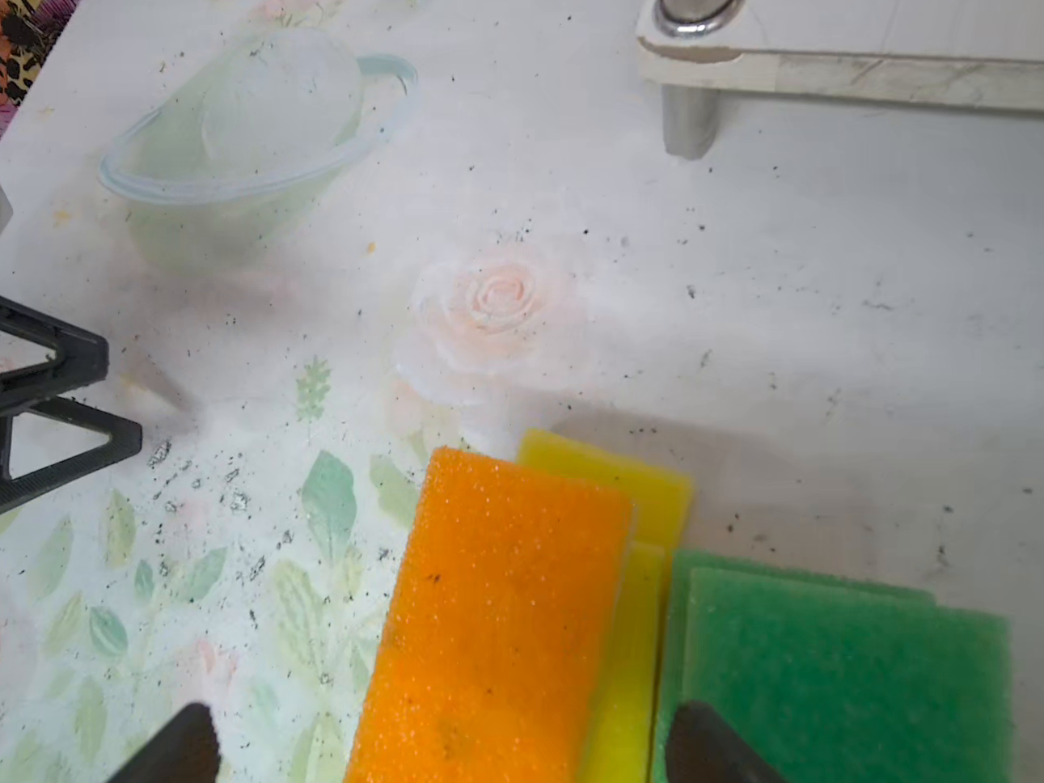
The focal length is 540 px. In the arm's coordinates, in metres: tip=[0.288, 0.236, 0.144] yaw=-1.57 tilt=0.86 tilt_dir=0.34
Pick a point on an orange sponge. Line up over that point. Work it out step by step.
Orange sponge: at (487, 622)
Where the gripper would land: (531, 686)
Offset right in the picture: about -0.013 m
Offset up in the picture: about 0.016 m
Picture right, in the arm's axes = (cos(yaw), sin(yaw)) = (cos(-1.57), sin(-1.57)) = (0.001, -1.000)
Picture up, in the arm's axes = (-sin(yaw), cos(yaw)) = (1.000, 0.001)
Move = offset right * picture right + offset up * picture up = -0.013 * (0.001, -1.000) + 0.016 * (1.000, 0.001) = (0.016, 0.013) m
Goal = tip + move = (0.288, 0.236) + (0.016, 0.013) = (0.304, 0.249) m
Distance to move = sqrt(0.016^2 + 0.013^2) = 0.021 m
Lined up before moving (within 0.02 m)? 0.021 >= 0.02, so no
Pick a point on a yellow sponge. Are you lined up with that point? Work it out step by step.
Yellow sponge: at (620, 666)
Where the gripper would land: (531, 686)
Offset right in the picture: about 0.023 m
Offset up in the picture: about 0.004 m
Picture right, in the arm's axes = (cos(yaw), sin(yaw)) = (cos(-1.57), sin(-1.57)) = (0.001, -1.000)
Picture up, in the arm's axes = (-sin(yaw), cos(yaw)) = (1.000, 0.001)
Move = offset right * picture right + offset up * picture up = 0.023 * (0.001, -1.000) + 0.004 * (1.000, 0.001) = (0.004, -0.023) m
Goal = tip + move = (0.288, 0.236) + (0.004, -0.023) = (0.292, 0.213) m
Distance to move = sqrt(0.004^2 + (-0.023)^2) = 0.023 m
Lined up (within 0.02 m)? 0.023 >= 0.02, so no
